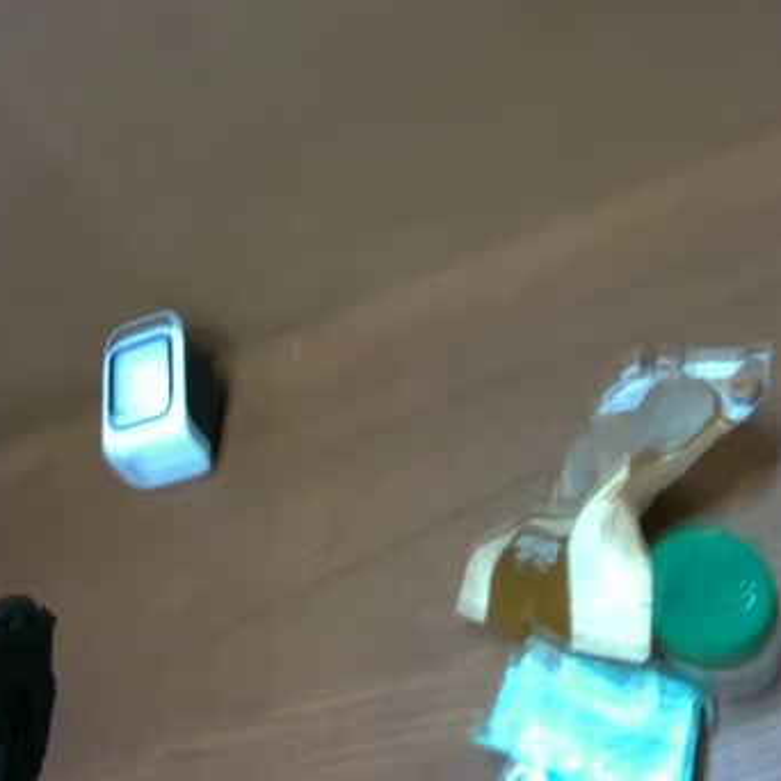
Need to know: does aligning with the brown snack bag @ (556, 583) require a leftward move of the jaws?
A) No
B) Yes
Answer: A
What's the distance from the claw tips to the green-lidded jar?
A) 30.7 cm
B) 52.0 cm
Answer: A
How far away from the viewer does the brown snack bag sit?
A) 72.1 cm
B) 39.4 cm
Answer: B
